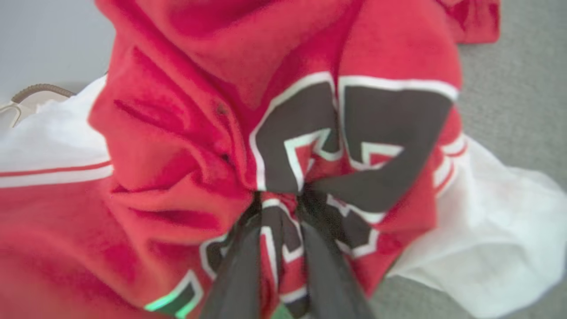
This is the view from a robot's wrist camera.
Checking: how far is the surface at (408, 286) from my camera right now? Report lengths in m.
Answer:
0.098 m
What distance separates the surface at (518, 79) from the camera? Report lengths in m.
Answer:
0.130 m
Quick check: how far is the surface at (404, 306) from the surface at (499, 147)? Report lengths in m.
Answer:
0.099 m
Let me know the depth of the surface at (521, 26). Report lengths in m.
Answer:
0.148 m
The surface at (404, 306) and the surface at (492, 139): which of them is farther from the lens?
Answer:
The surface at (492, 139)
